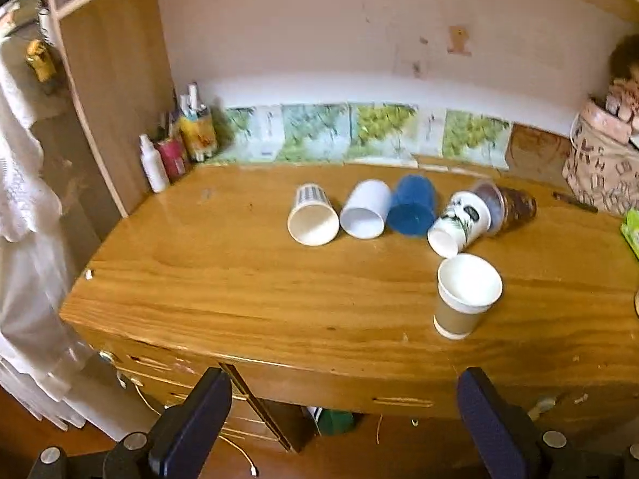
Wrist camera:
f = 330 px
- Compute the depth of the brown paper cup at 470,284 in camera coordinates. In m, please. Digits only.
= 0.350
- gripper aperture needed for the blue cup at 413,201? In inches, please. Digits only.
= 2.6
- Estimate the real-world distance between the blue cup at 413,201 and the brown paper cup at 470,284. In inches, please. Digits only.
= 6.7
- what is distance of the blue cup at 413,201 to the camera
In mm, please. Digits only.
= 465
